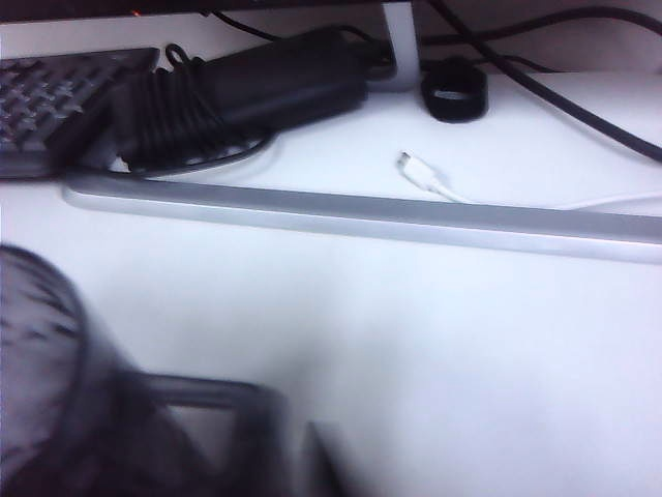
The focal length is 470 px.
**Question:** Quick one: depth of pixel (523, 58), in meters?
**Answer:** About 0.312 m.

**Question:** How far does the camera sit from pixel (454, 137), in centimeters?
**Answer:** About 26.4 cm.

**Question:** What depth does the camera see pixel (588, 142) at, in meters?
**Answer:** About 0.246 m.

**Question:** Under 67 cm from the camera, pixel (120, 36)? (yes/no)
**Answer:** Yes.

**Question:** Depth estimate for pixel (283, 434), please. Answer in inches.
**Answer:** About 6.3 in.

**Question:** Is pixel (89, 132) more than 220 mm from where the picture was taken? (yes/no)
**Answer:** Yes.

